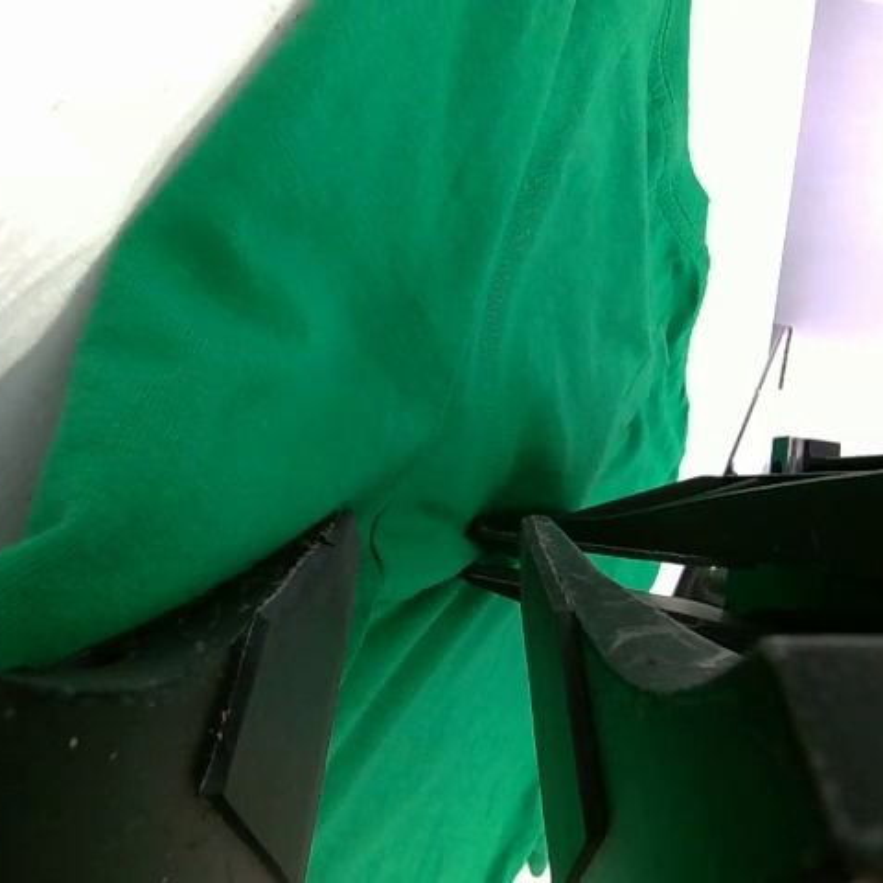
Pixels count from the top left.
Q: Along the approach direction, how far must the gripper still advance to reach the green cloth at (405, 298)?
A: 3.0 centimetres
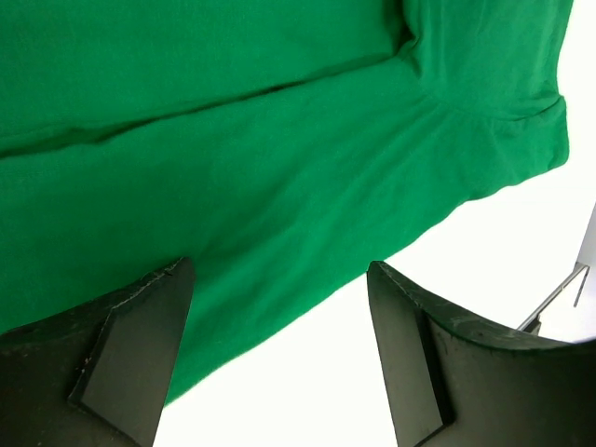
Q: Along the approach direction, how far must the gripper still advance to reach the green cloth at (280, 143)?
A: 4.4 centimetres
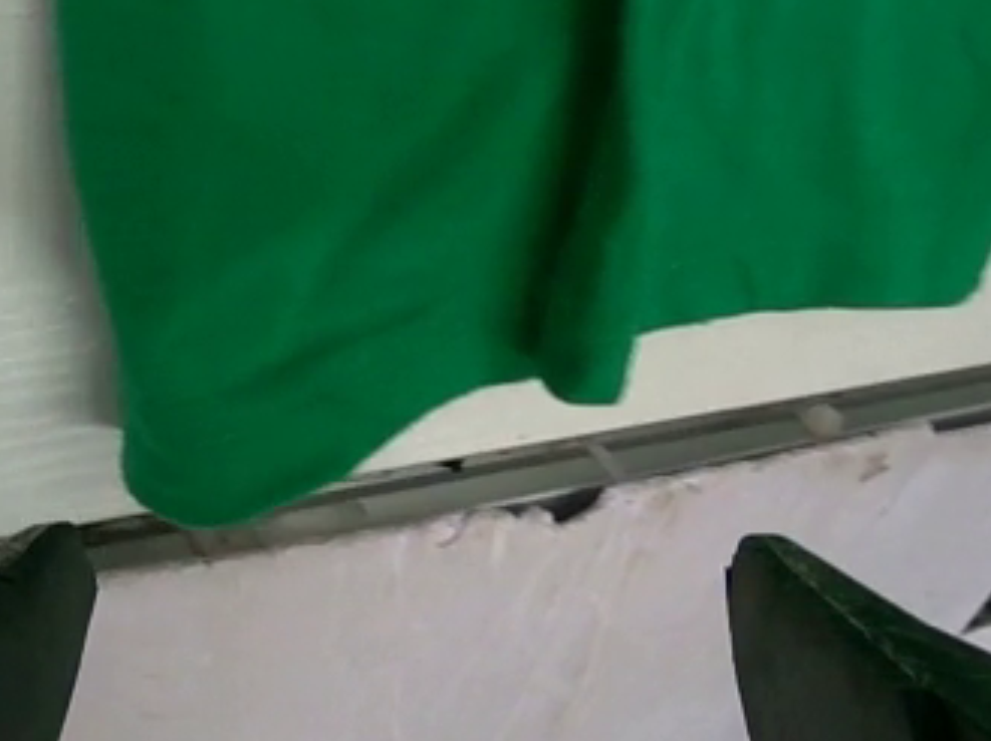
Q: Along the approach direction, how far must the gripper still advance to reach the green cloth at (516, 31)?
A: 7.9 centimetres
